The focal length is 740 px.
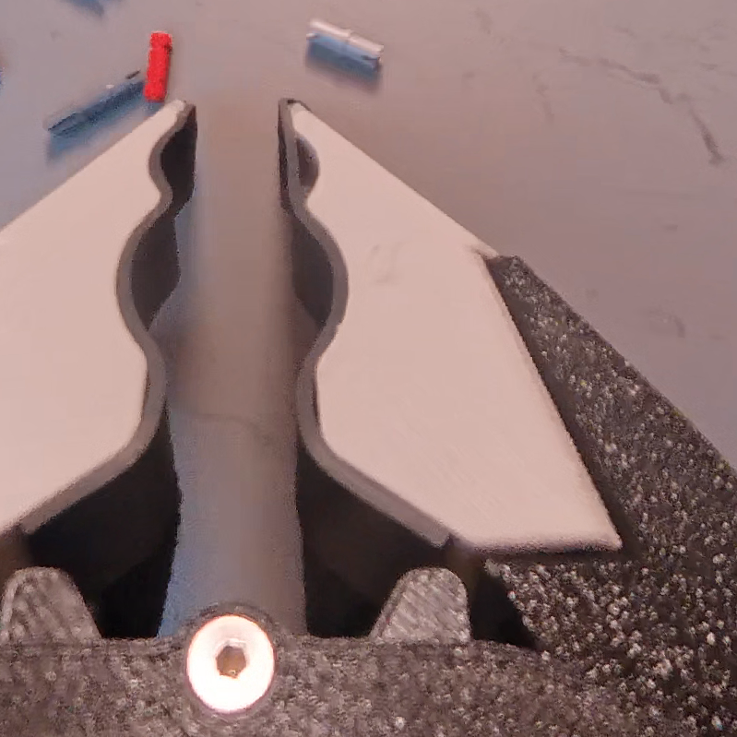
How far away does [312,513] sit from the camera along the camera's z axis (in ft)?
0.276

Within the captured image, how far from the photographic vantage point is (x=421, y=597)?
0.219 ft

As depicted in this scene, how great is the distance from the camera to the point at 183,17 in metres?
0.147

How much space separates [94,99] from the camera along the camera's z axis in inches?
5.60

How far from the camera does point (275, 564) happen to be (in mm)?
149

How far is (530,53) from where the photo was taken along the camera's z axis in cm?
14.9

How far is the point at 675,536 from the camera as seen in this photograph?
0.246 ft
